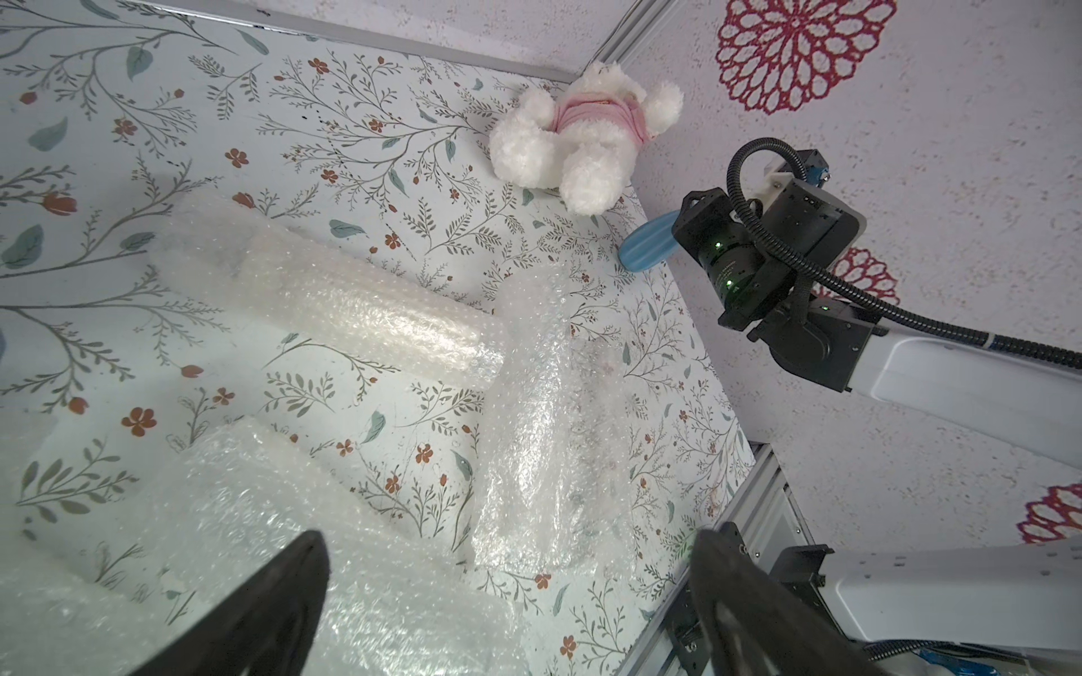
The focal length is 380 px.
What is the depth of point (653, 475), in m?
0.494
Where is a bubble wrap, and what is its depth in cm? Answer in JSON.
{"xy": [227, 257], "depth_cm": 24.5}
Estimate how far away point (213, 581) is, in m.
0.199
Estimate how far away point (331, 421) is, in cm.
30.5
